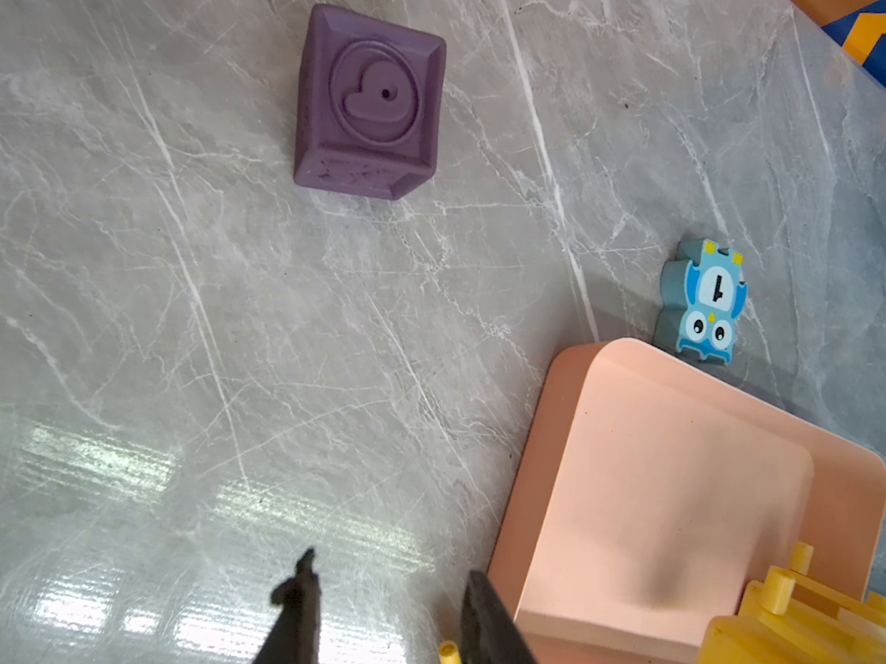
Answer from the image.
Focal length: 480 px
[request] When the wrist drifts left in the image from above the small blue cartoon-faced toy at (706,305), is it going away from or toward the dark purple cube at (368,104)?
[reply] Toward
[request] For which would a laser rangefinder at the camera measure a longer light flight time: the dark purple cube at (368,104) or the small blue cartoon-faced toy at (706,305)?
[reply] The small blue cartoon-faced toy
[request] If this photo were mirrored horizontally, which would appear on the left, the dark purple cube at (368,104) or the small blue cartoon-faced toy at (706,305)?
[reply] The small blue cartoon-faced toy
